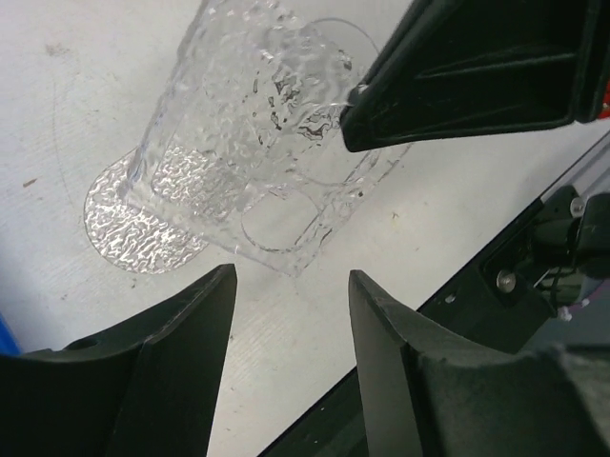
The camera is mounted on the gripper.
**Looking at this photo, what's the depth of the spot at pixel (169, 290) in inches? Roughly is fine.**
Somewhere near 14 inches.

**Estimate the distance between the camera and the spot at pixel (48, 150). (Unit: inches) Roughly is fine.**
Its depth is about 14 inches.

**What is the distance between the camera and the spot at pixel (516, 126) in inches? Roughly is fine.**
Roughly 5 inches from the viewpoint.

